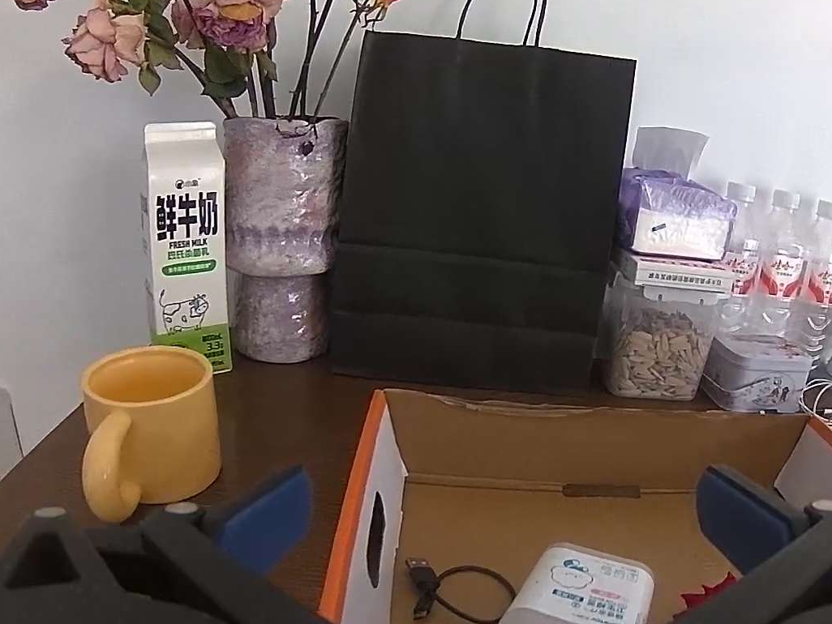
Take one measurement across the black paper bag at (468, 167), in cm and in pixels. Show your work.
True size ≈ 24.8 cm
Opposite edges: (347, 151), (618, 188)
Size in pixels = √((618 − 347)² + (188 − 151)²) = 274 px
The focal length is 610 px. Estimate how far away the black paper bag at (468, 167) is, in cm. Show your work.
Distance = focal length × true size ÷ size in pixels = 610 × 24.8 ÷ 274 = 55.2 cm
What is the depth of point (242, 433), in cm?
44.6
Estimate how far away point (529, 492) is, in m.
0.421
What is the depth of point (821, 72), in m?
0.621
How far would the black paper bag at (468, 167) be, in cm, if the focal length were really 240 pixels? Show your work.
Distance = focal length × true size ÷ size in pixels = 240 × 24.8 ÷ 274 = 21.7 cm
